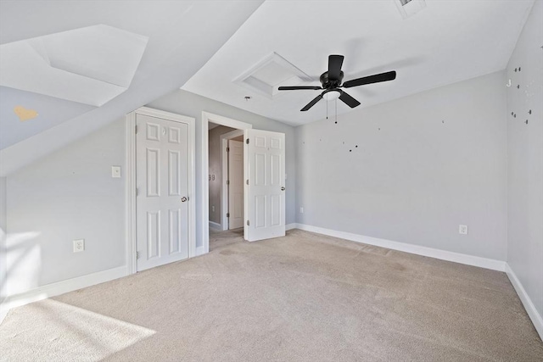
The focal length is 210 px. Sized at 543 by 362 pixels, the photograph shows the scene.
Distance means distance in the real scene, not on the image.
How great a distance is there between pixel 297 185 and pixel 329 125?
1.44 meters

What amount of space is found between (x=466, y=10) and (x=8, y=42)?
260cm

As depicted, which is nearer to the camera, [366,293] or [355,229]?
[366,293]

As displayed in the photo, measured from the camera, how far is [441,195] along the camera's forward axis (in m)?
2.90

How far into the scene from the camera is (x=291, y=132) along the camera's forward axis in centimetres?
475

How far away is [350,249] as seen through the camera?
3.30 m

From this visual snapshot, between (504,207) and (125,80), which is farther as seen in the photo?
(504,207)

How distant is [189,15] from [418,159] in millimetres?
3357

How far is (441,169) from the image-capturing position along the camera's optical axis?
9.50 ft

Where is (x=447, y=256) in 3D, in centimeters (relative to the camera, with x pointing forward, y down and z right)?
(284, 101, 236)

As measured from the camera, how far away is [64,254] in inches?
80.6

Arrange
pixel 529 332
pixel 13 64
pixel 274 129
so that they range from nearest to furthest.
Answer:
pixel 13 64 < pixel 529 332 < pixel 274 129

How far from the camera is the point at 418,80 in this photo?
2717 millimetres

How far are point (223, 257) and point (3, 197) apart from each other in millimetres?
2160

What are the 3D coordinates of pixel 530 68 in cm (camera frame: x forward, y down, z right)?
(168, -89, 205)

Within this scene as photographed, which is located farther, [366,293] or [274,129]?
[274,129]

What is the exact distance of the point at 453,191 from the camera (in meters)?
2.82

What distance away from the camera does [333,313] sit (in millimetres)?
1722

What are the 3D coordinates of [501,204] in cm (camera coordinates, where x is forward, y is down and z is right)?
(249, 28, 270)

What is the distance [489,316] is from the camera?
1662 mm

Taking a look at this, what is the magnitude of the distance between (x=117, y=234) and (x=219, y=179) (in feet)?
8.73

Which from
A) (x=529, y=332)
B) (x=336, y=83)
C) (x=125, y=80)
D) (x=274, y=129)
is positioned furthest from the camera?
(x=274, y=129)

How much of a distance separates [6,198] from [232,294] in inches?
82.1
